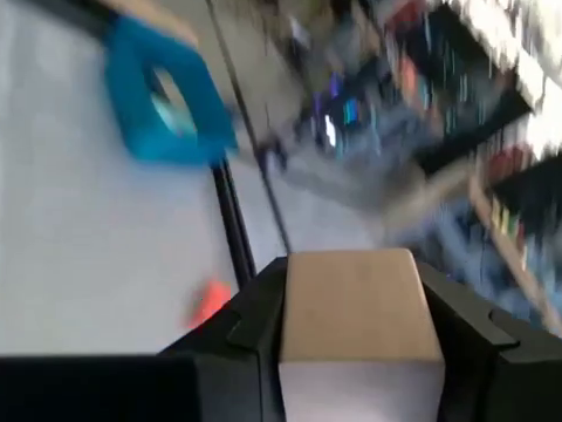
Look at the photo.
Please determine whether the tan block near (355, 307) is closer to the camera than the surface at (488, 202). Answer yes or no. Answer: yes
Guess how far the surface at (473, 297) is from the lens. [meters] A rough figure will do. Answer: Roughly 0.07 m.
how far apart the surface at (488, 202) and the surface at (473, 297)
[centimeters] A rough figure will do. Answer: Estimated: 311 cm.
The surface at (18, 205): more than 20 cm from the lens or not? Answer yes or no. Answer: yes
